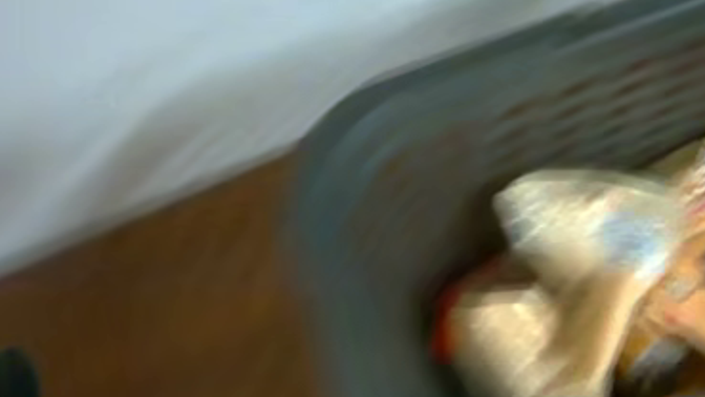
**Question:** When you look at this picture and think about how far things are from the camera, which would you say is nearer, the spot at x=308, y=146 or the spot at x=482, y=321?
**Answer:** the spot at x=308, y=146

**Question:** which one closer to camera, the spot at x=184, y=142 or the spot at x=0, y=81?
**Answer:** the spot at x=0, y=81

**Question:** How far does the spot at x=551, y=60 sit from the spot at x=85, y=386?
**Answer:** 48.0 cm

